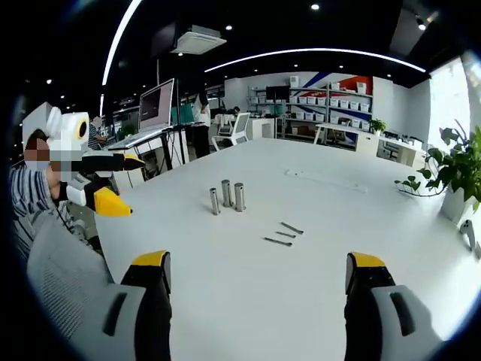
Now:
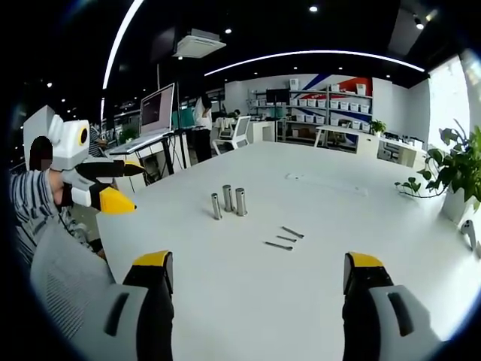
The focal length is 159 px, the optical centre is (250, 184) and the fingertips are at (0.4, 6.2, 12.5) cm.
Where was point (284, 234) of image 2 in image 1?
[283, 230]
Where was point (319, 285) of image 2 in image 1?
[319, 282]
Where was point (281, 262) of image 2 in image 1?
[280, 259]
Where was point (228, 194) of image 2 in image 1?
[227, 189]
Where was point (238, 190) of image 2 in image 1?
[237, 185]
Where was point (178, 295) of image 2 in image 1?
[176, 294]
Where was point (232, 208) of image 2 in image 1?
[231, 204]
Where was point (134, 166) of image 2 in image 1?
[134, 160]
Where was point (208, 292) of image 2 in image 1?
[207, 289]
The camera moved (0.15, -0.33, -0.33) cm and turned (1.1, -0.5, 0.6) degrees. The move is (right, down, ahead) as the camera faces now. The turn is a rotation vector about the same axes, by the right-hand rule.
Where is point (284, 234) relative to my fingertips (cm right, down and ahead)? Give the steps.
In image 1: (283, 230)
Lens distortion: small
With the camera's turn undone = (283, 230) rotated by (-1.1, 0.5, -0.6) degrees = (285, 233)
Parallax in x = 285 - 284 = 1 px, too small to triangulate
Estimated depth: about 30.2 cm
Right of the camera: about 6.8 cm
Down from the camera: about 10.1 cm
Offset = (right, down, depth) - fingertips = (6.8, 10.1, 30.2) - (0.4, 6.2, 12.5) = (6.4, 3.9, 17.7) cm
Would closing now pinch that exact spot? no
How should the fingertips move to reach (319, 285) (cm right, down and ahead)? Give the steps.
In image 1: (319, 282)
Lens distortion: too large to triangulate
Estimated depth: about 18.9 cm
Right of the camera: about 10.5 cm
Down from the camera: about 15.4 cm
Offset = (right, down, depth) - fingertips = (10.5, 15.4, 18.9) - (0.4, 6.2, 12.5) = (10.1, 9.2, 6.4) cm
Would closing now pinch that exact spot? no
